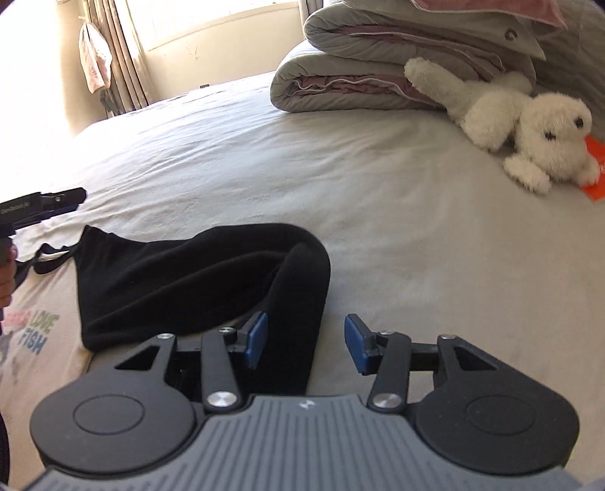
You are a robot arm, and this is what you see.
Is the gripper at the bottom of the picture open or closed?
It is open.

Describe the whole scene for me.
A robot gripper faces a bed with a pale sheet, where a shirt with a light body and black sleeves is laid out. Folded grey and pink bedding is stacked at the back next to a fluffy white toy, and a window with a curtain is at the upper left. Part of another gripper reaches in from the left edge.

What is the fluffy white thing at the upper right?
A stuffed toy animal.

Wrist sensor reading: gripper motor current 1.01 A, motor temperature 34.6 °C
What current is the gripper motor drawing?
The gripper motor is drawing 1.01 A.

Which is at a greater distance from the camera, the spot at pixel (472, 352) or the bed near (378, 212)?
bed near (378, 212)

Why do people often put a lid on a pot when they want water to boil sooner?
The lid keeps heat and steam from escaping, so the water warms up faster.

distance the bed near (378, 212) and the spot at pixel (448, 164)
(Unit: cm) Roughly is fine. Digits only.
14

